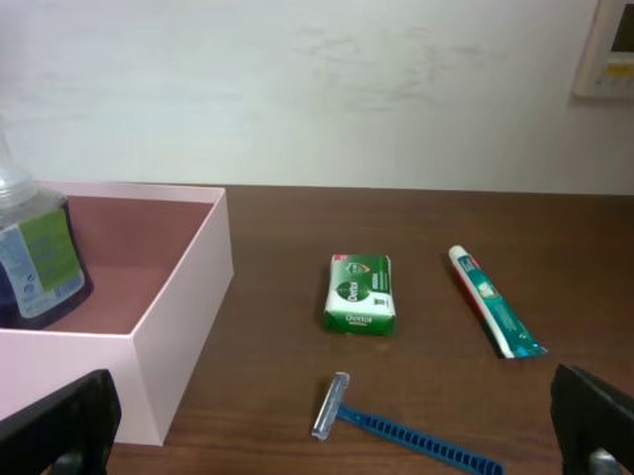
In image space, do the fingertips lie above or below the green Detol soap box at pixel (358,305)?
below
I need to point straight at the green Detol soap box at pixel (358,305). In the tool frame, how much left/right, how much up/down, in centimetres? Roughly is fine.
3 to the right, 12 down
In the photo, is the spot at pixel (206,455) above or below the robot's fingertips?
below
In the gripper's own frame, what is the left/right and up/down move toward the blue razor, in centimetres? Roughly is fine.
5 to the right, 16 down
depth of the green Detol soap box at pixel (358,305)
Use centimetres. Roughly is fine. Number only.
35
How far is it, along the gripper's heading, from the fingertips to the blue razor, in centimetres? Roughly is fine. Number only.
12
